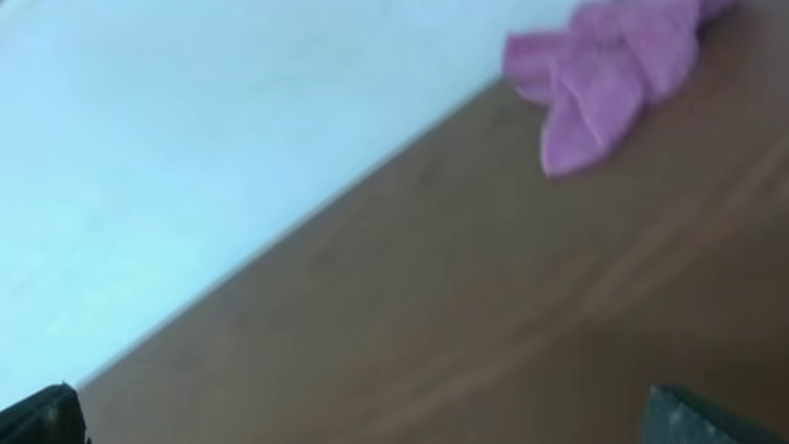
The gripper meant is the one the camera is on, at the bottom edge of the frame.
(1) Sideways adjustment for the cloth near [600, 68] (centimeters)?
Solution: 18.9 centimeters right.
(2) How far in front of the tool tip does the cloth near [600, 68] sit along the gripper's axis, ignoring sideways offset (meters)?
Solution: About 0.381 meters.
